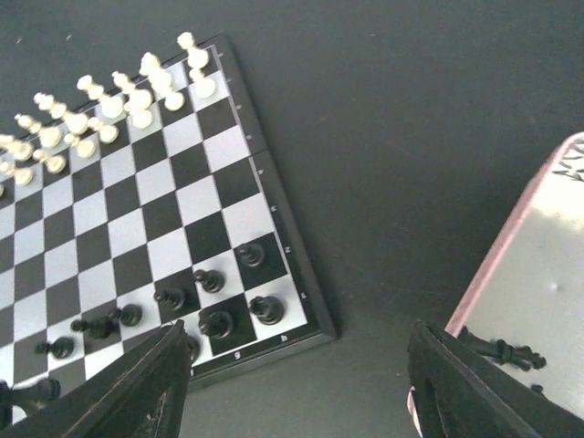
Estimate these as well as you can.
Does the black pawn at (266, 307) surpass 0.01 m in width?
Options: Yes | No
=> Yes
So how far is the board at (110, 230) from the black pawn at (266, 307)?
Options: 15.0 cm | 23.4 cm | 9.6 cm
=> 15.0 cm
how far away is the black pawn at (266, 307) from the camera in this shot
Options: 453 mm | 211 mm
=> 211 mm
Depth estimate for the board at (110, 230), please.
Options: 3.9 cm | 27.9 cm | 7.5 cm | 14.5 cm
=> 27.9 cm
